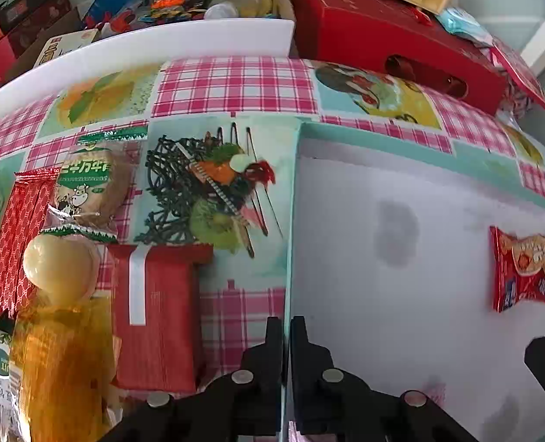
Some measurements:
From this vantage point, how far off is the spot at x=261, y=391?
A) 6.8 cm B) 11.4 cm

A)

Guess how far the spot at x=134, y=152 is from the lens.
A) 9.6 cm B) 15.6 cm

B)

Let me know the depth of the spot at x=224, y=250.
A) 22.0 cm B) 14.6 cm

B)

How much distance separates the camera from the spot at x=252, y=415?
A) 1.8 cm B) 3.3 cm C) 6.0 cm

C)

